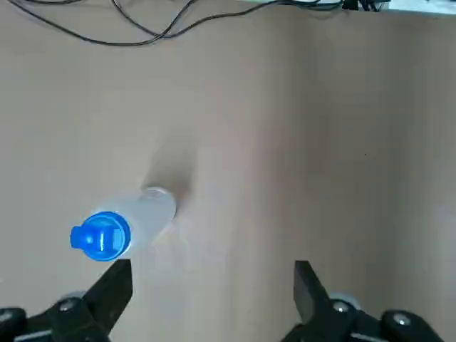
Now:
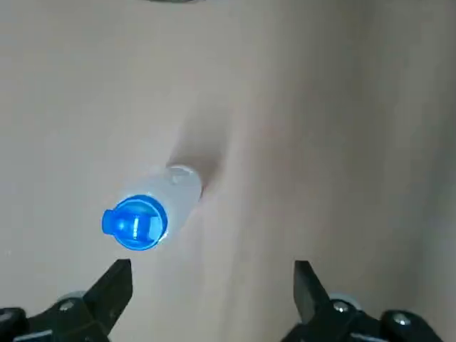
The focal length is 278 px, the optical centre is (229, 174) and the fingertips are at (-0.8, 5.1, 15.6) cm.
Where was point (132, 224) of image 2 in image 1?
[98, 238]
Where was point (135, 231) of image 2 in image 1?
[102, 244]
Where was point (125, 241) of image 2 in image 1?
[93, 254]
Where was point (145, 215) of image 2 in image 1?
[108, 229]
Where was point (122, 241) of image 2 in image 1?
[90, 253]
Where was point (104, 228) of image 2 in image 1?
[73, 243]
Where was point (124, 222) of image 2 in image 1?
[91, 236]
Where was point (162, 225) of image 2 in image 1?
[125, 236]
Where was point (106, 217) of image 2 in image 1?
[74, 233]
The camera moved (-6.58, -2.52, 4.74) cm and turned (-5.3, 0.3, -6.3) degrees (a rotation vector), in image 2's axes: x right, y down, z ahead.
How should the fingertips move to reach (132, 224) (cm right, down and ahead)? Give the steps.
Same point in image 1: (98, 238)
Lens distortion: small
With the camera's turn undone = (98, 238) rotated by (5.3, -0.3, 6.3) degrees = (93, 197)
Parallax in x = 93 − 132 = -39 px
Pixels from centre = 93 − 229 = -136 px
Depth = (focal length × move right − pixels from centre × move ahead) ÷ parallax = (278 × (-6.58) − (-136) × 4.74) ÷ (-39) = (-1829.24 − (-644.64)) ÷ (-39) = -1184.6 ÷ (-39) = 30.4 cm
Right of the camera = (x − centre x) × depth ÷ focal length = (132 − 229) × 30.4 ÷ 278 = -10.6 cm
Down from the camera = (y − centre y) × depth ÷ focal length = (224 − 174) × 30.4 ÷ 278 = 5.5 cm
From the fingertips = (right, down, depth) − fingertips = (-10.6, 5.5, 30.4) − (-0.8, 5.1, 15.6) = (-9.8, 0.4, 14.8) cm
Between the fingers? no
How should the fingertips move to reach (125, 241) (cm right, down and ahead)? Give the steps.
Same point in image 1: (93, 254)
Lens distortion: small
With the camera's turn undone = (93, 254) rotated by (5.3, -0.3, 6.3) degrees = (87, 212)
Parallax in x = 87 − 125 = -38 px
Pixels from centre = 87 − 229 = -142 px
Depth = (focal length × move right − pixels from centre × move ahead) ÷ parallax = (278 × (-6.58) − (-142) × 4.74) ÷ (-38) = (-1829.24 − (-673.08)) ÷ (-38) = -1156.16 ÷ (-38) = 30.4 cm
Right of the camera = (x − centre x) × depth ÷ focal length = (125 − 229) × 30.4 ÷ 278 = -11.4 cm
Down from the camera = (y − centre y) × depth ÷ focal length = (241 − 174) × 30.4 ÷ 278 = 7.3 cm
From the fingertips = (right, down, depth) − fingertips = (-11.4, 7.3, 30.4) − (-0.8, 5.1, 15.6) = (-10.6, 2.2, 14.8) cm
Between the fingers? no
